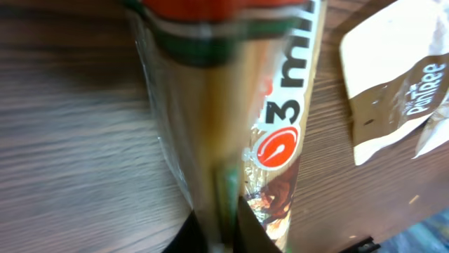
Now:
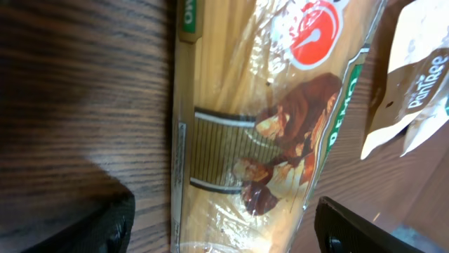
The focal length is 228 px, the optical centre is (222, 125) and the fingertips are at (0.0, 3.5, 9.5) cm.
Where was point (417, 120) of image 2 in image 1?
[432, 120]
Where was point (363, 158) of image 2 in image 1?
[360, 164]
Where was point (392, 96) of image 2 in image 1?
[368, 115]
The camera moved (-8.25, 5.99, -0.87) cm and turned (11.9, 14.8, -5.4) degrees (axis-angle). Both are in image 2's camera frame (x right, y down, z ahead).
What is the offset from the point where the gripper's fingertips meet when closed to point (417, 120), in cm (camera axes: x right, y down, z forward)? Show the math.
Match in image 1: (432, 120)
Lens distortion: small
Without the rotation = (432, 120) rotated by (-11.9, -14.8, 5.4) degrees = (343, 179)
Shift in x = 343 - 417 = -74 px
Pixels from centre = 343 - 222 = 121 px
Depth = (focal length * move right - pixels from centre * move ahead) / shift = (228 * (-8.25) - 121 * (-0.87)) / (-74) = (-1881 - (-105.27)) / (-74) = -1775.73 / (-74) = 24.0 cm
Right of the camera ~ 20.7 cm
Down from the camera ~ -0.5 cm
From the fingertips = (right, down, depth) - fingertips = (20.7, -0.5, 24.0) - (0.0, 3.5, 9.5) = (20.7, -4.0, 14.5) cm
Between the fingers? no
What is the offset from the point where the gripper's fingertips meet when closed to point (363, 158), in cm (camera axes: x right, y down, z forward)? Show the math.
Match in image 1: (360, 164)
Lens distortion: small
Without the rotation = (360, 164) rotated by (-11.9, -14.8, 5.4) degrees = (289, 218)
Shift in x = 289 - 363 = -74 px
Pixels from centre = 289 - 222 = 67 px
Depth = (focal length * move right - pixels from centre * move ahead) / shift = (228 * (-8.25) - 67 * (-0.87)) / (-74) = (-1881 - (-58.29)) / (-74) = -1822.71 / (-74) = 24.6 cm
Right of the camera = (x - centre x) * depth / focal length = (363 - 222) * 24.6 / 228 = 15.2 cm
Down from the camera = (y - centre y) * depth / focal length = (158 - 125) * 24.6 / 228 = 3.6 cm
From the fingertips = (right, down, depth) - fingertips = (15.2, 3.6, 24.6) - (0.0, 3.5, 9.5) = (15.2, 0.1, 15.1) cm
Between the fingers? no
